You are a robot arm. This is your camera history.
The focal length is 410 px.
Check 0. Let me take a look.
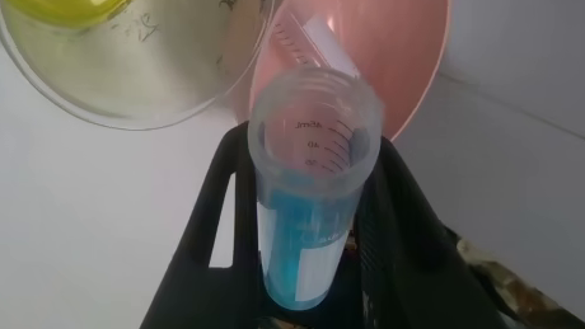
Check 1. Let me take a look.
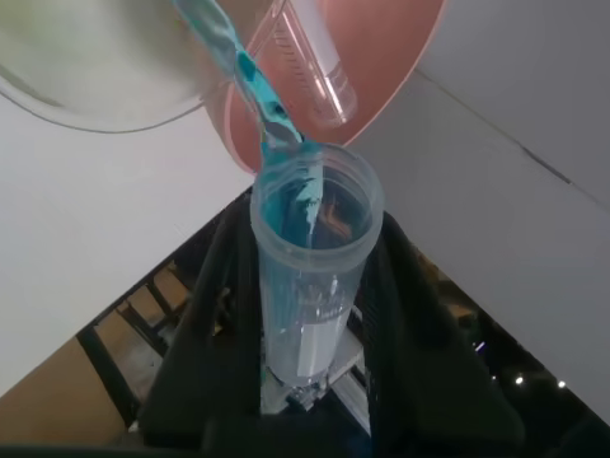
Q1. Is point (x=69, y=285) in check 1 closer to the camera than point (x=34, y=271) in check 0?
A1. No

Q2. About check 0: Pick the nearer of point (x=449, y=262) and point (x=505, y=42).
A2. Point (x=449, y=262)

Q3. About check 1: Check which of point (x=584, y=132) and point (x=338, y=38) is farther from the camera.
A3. Point (x=584, y=132)

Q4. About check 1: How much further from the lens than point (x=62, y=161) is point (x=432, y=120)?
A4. 9.1 in

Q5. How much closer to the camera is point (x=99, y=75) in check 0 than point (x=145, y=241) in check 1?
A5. 4.7 in

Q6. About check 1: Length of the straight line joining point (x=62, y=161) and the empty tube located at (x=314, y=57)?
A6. 6.1 in

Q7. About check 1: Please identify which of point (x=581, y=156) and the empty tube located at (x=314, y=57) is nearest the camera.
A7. The empty tube located at (x=314, y=57)

